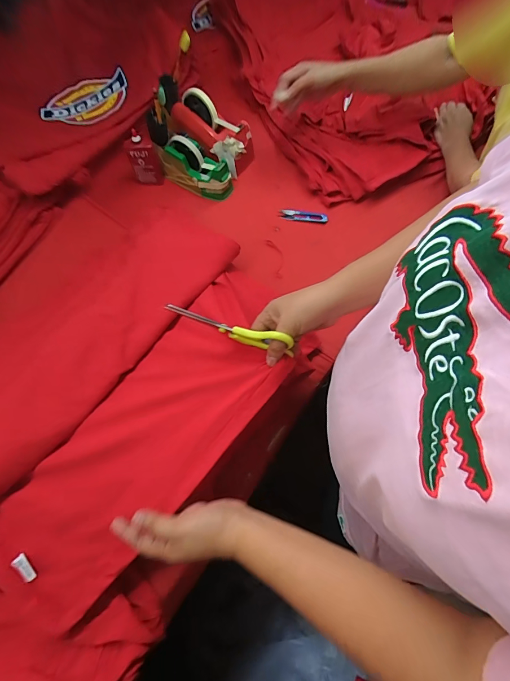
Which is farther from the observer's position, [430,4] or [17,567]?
[430,4]

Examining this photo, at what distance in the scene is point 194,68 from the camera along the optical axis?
2.905 ft

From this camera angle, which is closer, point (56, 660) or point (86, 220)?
point (56, 660)

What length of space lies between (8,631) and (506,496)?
23.04 inches

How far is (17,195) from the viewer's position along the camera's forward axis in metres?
0.649

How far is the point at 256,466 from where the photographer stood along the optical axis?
556 millimetres

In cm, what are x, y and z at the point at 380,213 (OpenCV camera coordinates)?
(28.3, -28.5, 78.1)

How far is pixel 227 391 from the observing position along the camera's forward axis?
477 millimetres

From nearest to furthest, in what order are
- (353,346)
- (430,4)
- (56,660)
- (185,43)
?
1. (353,346)
2. (56,660)
3. (185,43)
4. (430,4)

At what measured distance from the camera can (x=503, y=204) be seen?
0.757ft

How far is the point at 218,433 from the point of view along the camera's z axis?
1.517 ft

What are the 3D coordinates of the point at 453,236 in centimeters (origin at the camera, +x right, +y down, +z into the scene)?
(14.8, -7.8, 25.8)

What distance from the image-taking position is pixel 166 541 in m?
0.394

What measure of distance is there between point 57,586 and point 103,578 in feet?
0.179

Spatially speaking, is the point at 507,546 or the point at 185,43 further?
the point at 185,43

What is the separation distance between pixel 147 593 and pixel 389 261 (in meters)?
0.560

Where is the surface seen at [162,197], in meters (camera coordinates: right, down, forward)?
(-0.194, -0.300, 0.725)

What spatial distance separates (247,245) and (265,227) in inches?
2.41

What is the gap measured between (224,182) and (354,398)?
22.29 inches

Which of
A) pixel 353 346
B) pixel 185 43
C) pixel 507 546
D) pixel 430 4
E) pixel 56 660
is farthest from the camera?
pixel 430 4

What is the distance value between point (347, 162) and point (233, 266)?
360mm

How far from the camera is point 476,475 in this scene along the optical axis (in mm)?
191

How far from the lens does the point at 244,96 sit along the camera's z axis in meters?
0.837
